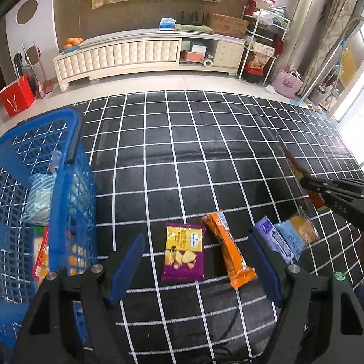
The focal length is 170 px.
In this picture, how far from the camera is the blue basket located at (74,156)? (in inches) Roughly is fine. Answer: Around 5 in.
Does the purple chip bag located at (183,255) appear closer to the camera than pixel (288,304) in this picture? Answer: No.
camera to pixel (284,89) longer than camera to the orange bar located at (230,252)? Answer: Yes.
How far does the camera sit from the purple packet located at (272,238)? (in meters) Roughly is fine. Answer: The purple packet located at (272,238) sits about 0.21 m away.
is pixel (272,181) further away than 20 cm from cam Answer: Yes.
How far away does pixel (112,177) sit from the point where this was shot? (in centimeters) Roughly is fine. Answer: Around 27 cm.
